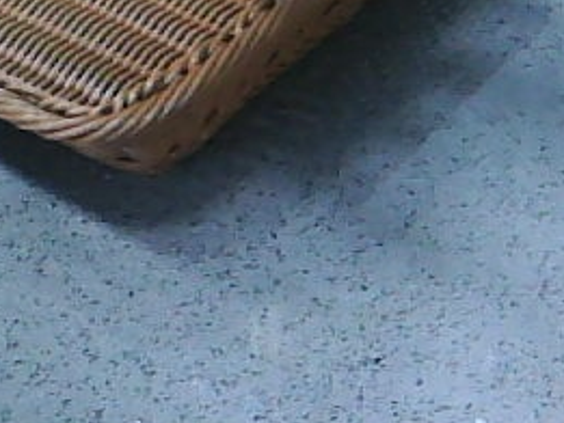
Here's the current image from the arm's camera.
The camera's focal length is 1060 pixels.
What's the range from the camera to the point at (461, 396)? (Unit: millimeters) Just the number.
359

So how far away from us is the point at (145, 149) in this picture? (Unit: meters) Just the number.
0.422

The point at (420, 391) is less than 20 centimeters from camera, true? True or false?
False

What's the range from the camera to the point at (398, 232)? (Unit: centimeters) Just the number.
41.4

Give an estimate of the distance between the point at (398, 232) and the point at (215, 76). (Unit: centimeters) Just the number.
9.0

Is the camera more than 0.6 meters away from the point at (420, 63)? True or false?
False

